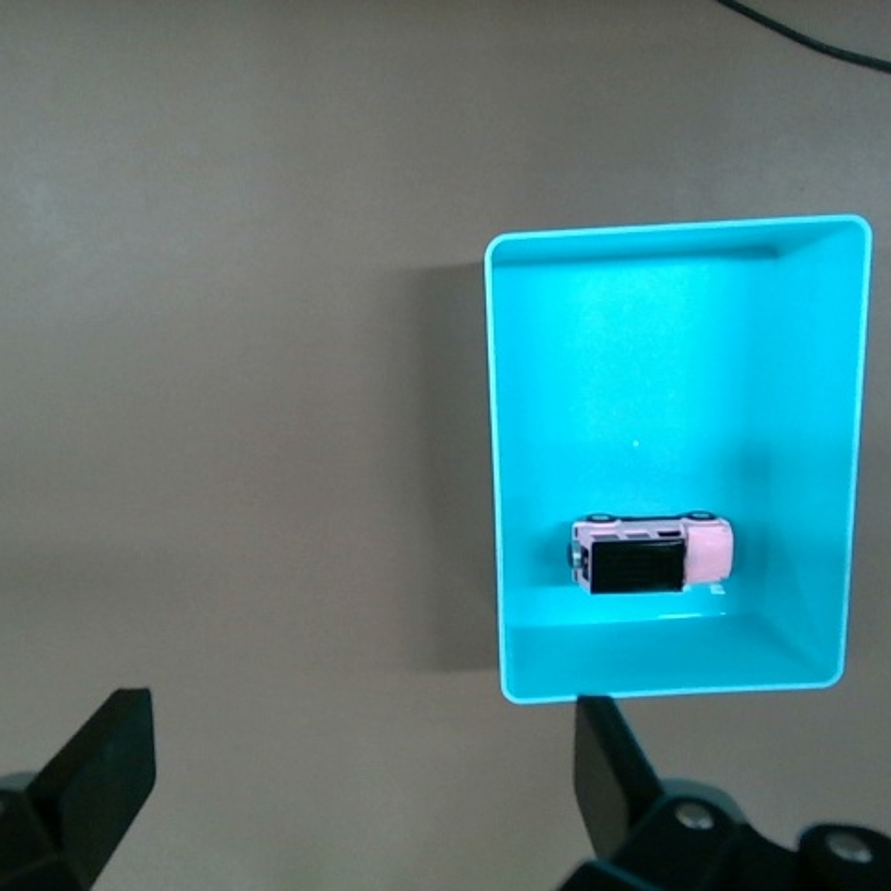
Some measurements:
What size is the pink jeep toy along its longest edge?
Approximately 12.4 centimeters.
How wide is the pink jeep toy, for grasping purposes?
Approximately 5.6 centimeters.
Camera distance of the turquoise bin?
Approximately 55.8 centimeters.
